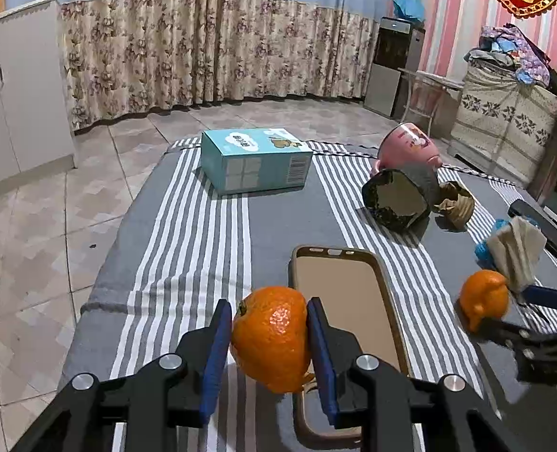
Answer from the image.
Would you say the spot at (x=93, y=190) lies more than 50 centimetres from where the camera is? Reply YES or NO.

YES

